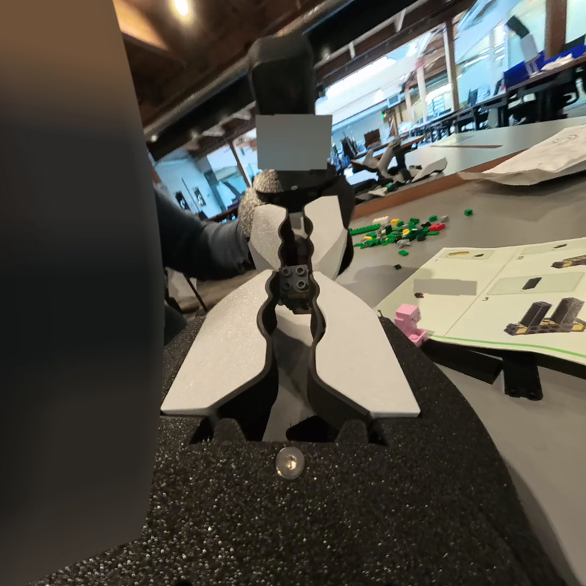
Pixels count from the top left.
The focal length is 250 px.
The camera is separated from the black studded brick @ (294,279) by 13.5 centimetres.
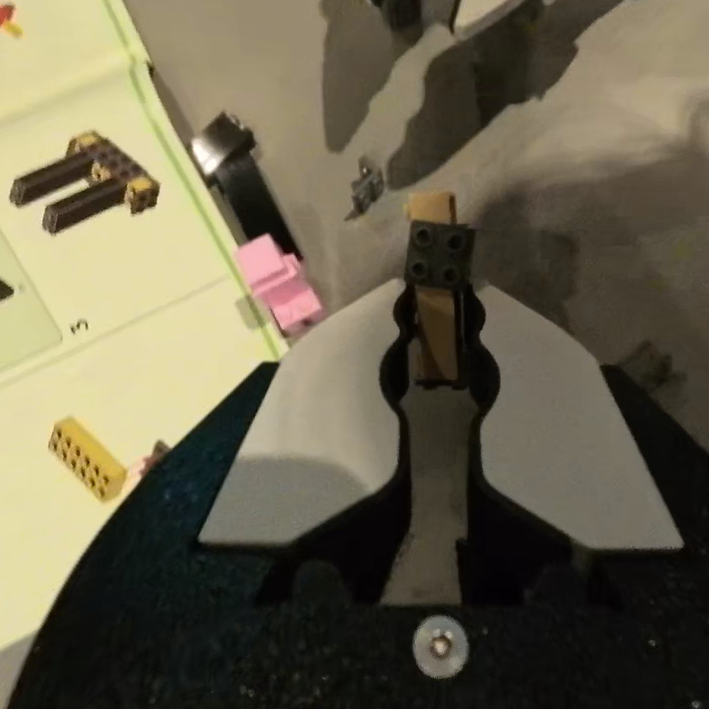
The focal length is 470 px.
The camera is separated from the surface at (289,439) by 8.3 centimetres.
